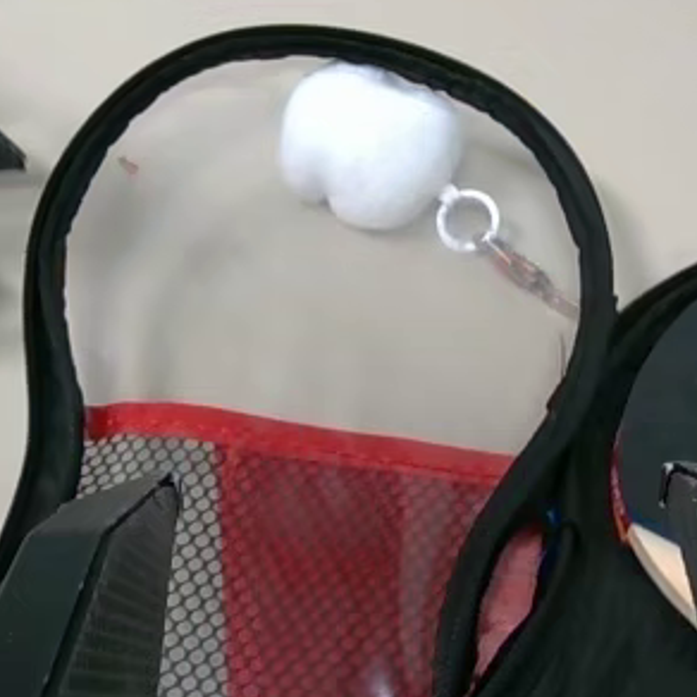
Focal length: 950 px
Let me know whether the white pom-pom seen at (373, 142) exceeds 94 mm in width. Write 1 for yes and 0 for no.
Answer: 0
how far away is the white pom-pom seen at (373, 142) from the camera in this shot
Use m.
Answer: The white pom-pom seen at (373, 142) sits about 0.306 m away.
